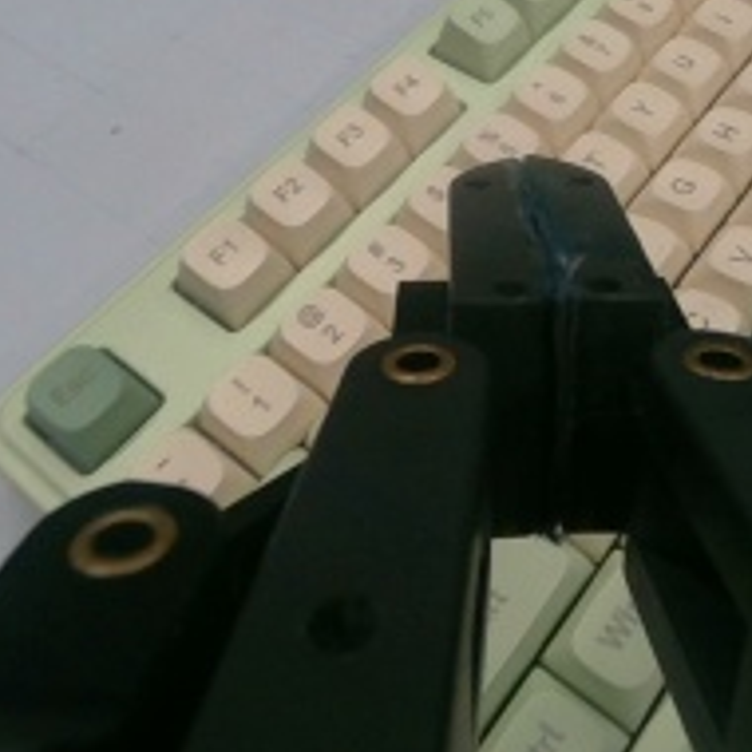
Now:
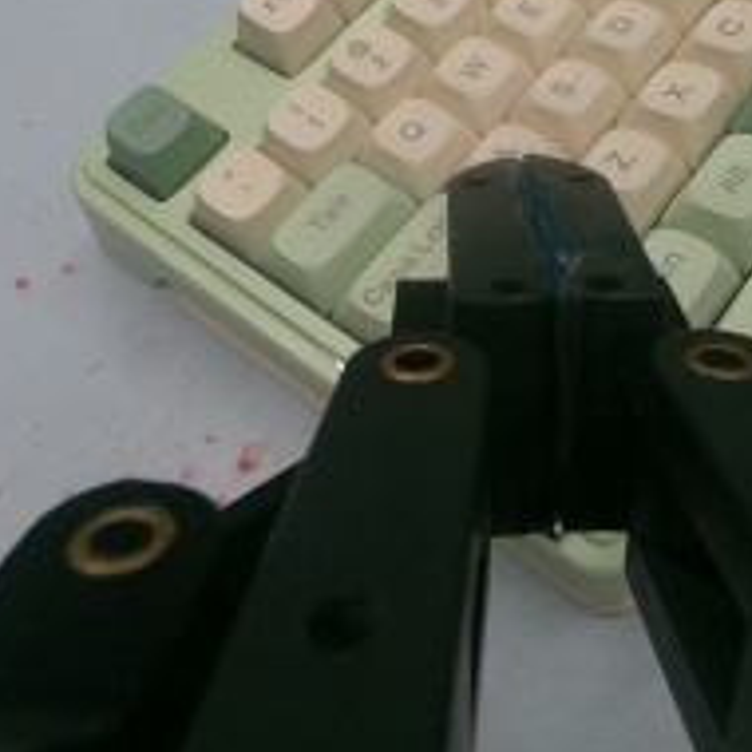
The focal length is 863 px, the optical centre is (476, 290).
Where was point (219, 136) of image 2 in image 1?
[154, 401]
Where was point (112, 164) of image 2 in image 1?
[31, 422]
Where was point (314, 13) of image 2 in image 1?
[263, 268]
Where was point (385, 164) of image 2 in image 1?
hidden
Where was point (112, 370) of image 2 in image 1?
hidden
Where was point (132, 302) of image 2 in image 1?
hidden
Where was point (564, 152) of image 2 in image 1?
hidden
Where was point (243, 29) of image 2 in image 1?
[185, 277]
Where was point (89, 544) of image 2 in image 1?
on the gripper
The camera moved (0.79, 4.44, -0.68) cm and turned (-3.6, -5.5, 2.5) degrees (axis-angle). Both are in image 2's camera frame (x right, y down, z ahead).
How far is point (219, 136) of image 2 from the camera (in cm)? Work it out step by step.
Same point in image 1: (154, 401)
Lens distortion: small
Without the rotation = (154, 401) rotated by (3.6, 5.5, -2.5) degrees = (251, 355)
Disparity in y = 355 - 136 = 219 px
Pixels from centre = 355 - 290 = 65 px
Depth = (focal length * move down - pixels from centre * move ahead) / disparity = (863 * 4.44 - 65 * (-0.68)) / 219 = (3831.72 - (-44.2)) / 219 = 3875.92 / 219 = 17.7 cm
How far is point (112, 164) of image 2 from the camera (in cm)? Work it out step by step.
Same point in image 1: (31, 422)
Lens distortion: small
Without the rotation = (31, 422) rotated by (3.6, 5.5, -2.5) degrees = (139, 379)
Disparity in y = 379 - 164 = 215 px
Pixels from centre = 379 - 290 = 89 px
Depth = (focal length * move down - pixels from centre * move ahead) / disparity = (863 * 4.44 - 89 * (-0.68)) / 215 = (3831.72 - (-60.52)) / 215 = 3892.24 / 215 = 18.1 cm
